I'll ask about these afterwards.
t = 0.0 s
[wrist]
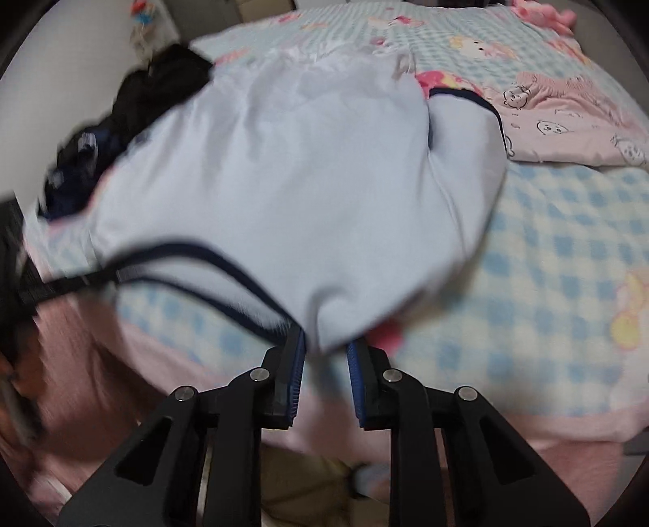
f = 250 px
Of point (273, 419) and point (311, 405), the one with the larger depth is point (311, 405).
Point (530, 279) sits 11 cm from the camera.
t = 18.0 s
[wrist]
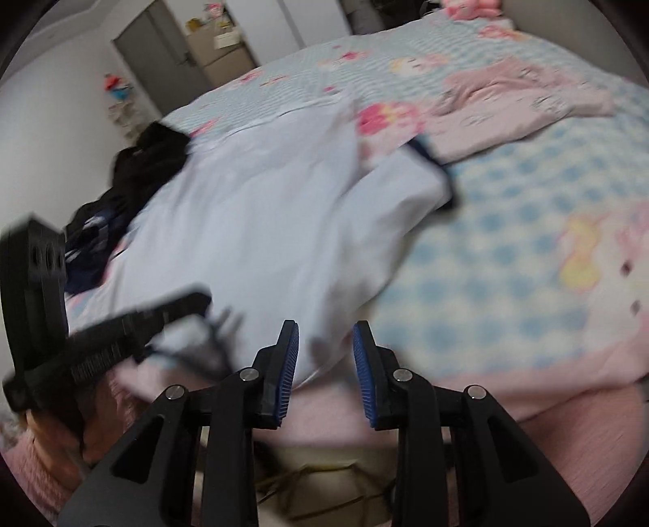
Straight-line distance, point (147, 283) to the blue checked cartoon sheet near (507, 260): 36 cm.
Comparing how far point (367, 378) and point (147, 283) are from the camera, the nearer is point (367, 378).
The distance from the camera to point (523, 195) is 13 cm.
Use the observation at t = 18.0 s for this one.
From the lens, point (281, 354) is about 9 cm away.
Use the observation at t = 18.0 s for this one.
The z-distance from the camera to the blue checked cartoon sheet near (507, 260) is 13 cm.
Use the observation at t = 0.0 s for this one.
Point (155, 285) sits 16 cm from the camera.
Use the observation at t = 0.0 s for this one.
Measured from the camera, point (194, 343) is 14 cm away.
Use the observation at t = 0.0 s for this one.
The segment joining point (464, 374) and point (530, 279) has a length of 7 cm.
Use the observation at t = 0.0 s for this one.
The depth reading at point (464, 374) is 10 cm.
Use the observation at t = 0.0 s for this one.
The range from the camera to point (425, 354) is 11 cm.
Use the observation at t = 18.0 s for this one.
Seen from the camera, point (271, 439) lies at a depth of 13 cm.
